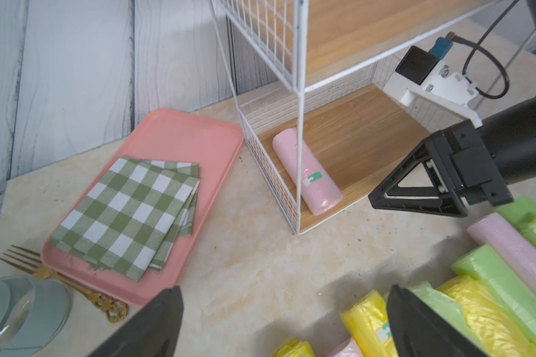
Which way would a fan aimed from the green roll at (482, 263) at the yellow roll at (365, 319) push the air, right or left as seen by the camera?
left
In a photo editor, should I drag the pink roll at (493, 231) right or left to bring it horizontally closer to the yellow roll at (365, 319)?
left
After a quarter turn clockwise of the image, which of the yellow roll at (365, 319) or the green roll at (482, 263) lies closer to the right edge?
the green roll
